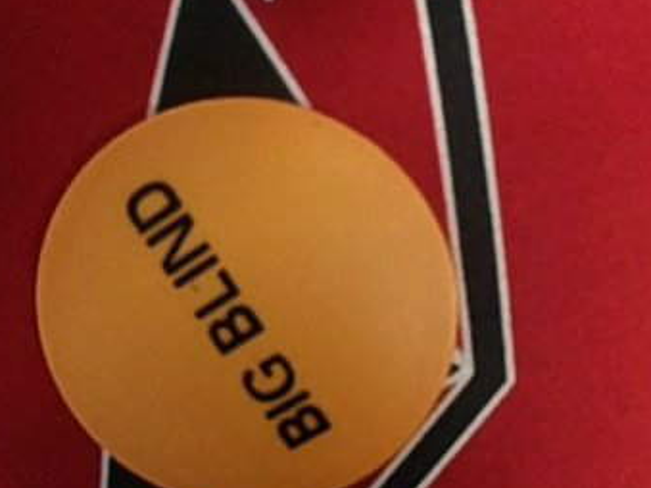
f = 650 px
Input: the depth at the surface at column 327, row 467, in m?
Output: 0.074 m.
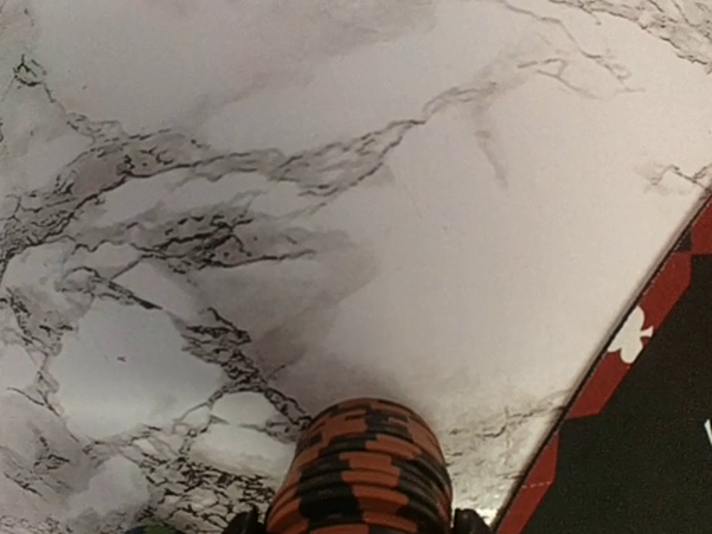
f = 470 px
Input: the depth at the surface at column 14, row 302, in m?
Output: 0.118 m.
